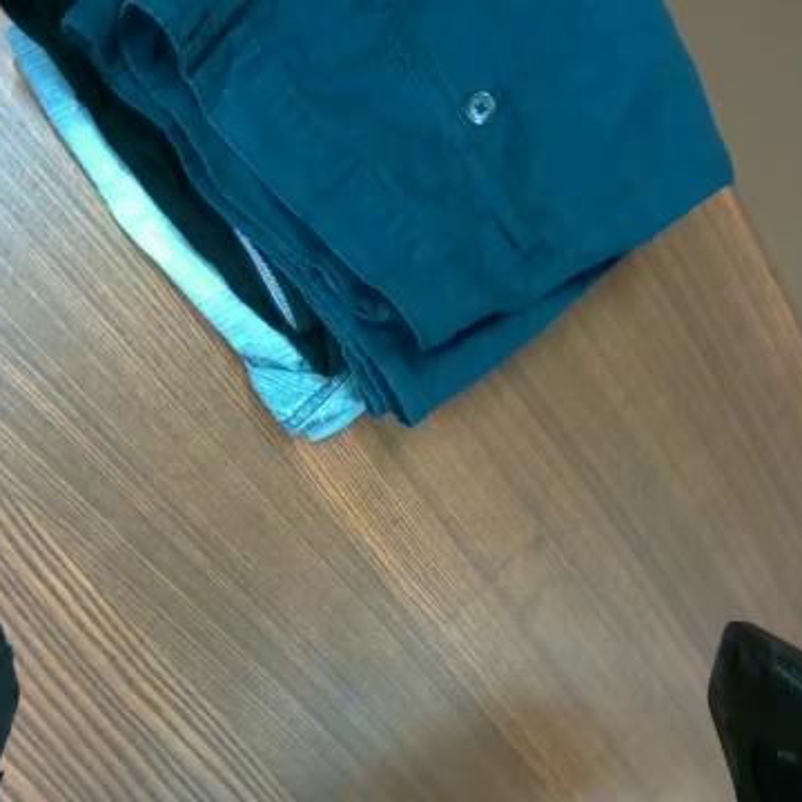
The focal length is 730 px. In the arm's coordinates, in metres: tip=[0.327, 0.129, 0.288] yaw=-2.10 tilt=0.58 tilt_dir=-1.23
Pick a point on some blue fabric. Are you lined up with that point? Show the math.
Blue fabric: pixel (315, 402)
Going straight down, the gripper lands at: (138, 452)
Offset right in the picture ≈ 0.084 m
Offset up in the picture ≈ 0.027 m
Picture right, in the arm's axes = (cos(yaw), sin(yaw)) = (cos(-2.10), sin(-2.10)) = (-0.505, -0.863)
Picture up, in the arm's axes = (-sin(yaw), cos(yaw)) = (0.863, -0.505)
Move = offset right · picture right + offset up · picture up = 0.084 · (-0.505, -0.863) + 0.027 · (0.863, -0.505) = (-0.019, -0.086) m
New position = tip + move = (0.327, 0.129) + (-0.019, -0.086) = (0.308, 0.043) m
Length of the move = √((-0.019)² + (-0.086)²) = 0.088 m
Lined up (within 0.02 m)? 0.088 ≥ 0.02, so no
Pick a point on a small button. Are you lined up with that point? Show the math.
Small button: pixel (480, 103)
Going straight down, the gripper lands at: (138, 452)
Offset right in the picture ≈ 0.154 m
Offset up in the picture ≈ 0.177 m
Picture right, in the arm's axes = (cos(yaw), sin(yaw)) = (cos(-2.10), sin(-2.10)) = (-0.505, -0.863)
Picture up, in the arm's axes = (-sin(yaw), cos(yaw)) = (0.863, -0.505)
Move = offset right · picture right + offset up · picture up = 0.154 · (-0.505, -0.863) + 0.177 · (0.863, -0.505) = (0.075, -0.222) m
New position = tip + move = (0.327, 0.129) + (0.075, -0.222) = (0.402, -0.093) m
Length of the move = √(0.075² + (-0.222)²) = 0.234 m
Lined up (within 0.02 m)? 0.234 ≥ 0.02, so no
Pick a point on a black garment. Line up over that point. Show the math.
Black garment: pixel (137, 141)
Going straight down, the gripper lands at: (138, 452)
Offset right in the picture ≈ -0.005 m
Offset up in the picture ≈ 0.150 m
Picture right, in the arm's axes = (cos(yaw), sin(yaw)) = (cos(-2.10), sin(-2.10)) = (-0.505, -0.863)
Picture up, in the arm's axes = (-sin(yaw), cos(yaw)) = (0.863, -0.505)
Move = offset right · picture right + offset up · picture up = -0.005 · (-0.505, -0.863) + 0.150 · (0.863, -0.505) = (0.132, -0.071) m
New position = tip + move = (0.327, 0.129) + (0.132, -0.071) = (0.459, 0.058) m
Length of the move = √(0.132² + (-0.071)²) = 0.150 m
Lined up before moving (within 0.02 m)? 0.150 ≥ 0.02, so no
